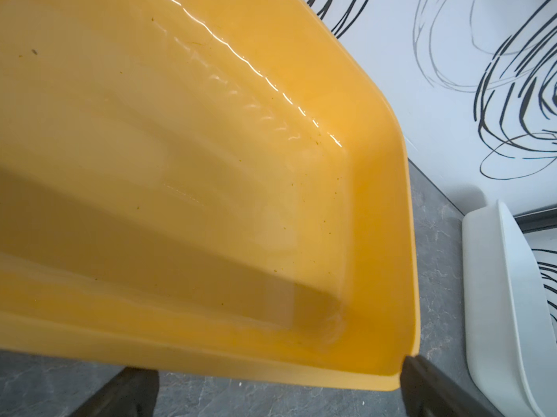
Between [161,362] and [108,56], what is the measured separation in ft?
0.589

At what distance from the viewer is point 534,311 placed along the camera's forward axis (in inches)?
21.33

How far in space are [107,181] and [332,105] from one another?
0.213m

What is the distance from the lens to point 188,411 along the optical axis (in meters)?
0.150

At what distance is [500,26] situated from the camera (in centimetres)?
33.4

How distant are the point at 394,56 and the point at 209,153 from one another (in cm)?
31.9

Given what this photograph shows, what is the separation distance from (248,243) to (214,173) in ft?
0.182

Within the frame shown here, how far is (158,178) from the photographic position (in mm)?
169

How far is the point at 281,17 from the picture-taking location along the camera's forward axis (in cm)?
21.9

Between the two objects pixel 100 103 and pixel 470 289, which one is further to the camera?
pixel 470 289

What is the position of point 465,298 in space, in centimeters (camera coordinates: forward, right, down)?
(45.2, 32.3, 14.7)

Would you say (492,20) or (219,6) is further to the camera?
(492,20)

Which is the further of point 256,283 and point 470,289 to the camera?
point 470,289

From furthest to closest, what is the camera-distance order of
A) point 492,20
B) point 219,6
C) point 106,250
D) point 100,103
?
1. point 492,20
2. point 219,6
3. point 100,103
4. point 106,250

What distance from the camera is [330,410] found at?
214 millimetres

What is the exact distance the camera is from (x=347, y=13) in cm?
34.1

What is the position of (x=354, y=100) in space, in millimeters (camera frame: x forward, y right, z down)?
(267, 76, -100)

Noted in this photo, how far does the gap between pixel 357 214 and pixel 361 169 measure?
48 millimetres

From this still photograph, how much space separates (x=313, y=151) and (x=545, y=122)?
1.412 ft

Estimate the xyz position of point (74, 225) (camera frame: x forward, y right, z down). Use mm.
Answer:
(135, -105, 9)

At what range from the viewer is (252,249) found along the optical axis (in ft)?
0.652

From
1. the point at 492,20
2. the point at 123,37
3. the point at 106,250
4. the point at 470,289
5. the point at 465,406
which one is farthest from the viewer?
the point at 470,289

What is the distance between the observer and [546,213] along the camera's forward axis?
59.4cm
